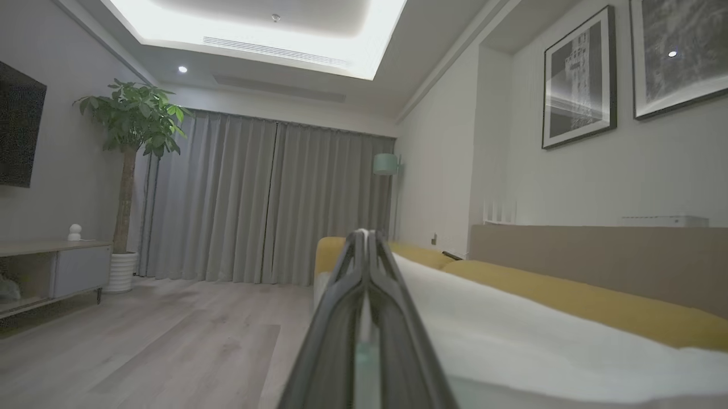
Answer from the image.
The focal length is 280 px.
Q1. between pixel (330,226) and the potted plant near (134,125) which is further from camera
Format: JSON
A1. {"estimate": "pixel (330,226)"}

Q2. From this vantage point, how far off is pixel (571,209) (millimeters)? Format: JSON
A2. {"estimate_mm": 1391}

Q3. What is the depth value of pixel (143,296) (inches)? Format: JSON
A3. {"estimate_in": 95.2}

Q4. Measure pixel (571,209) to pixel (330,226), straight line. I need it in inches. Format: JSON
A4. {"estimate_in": 103.7}

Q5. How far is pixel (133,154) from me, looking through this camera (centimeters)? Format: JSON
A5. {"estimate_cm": 253.5}

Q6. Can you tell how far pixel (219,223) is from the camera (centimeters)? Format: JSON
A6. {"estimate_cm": 330.2}

